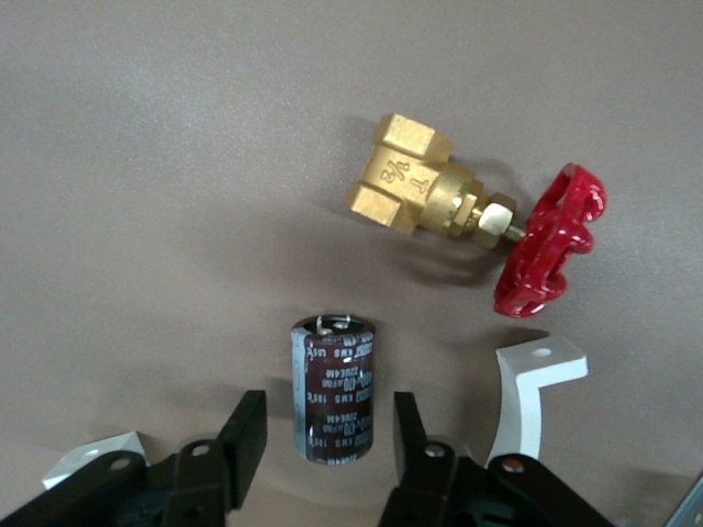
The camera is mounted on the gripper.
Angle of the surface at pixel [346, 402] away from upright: 71 degrees
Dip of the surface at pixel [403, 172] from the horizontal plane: 14 degrees
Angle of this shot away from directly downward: 9 degrees
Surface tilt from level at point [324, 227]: 0 degrees
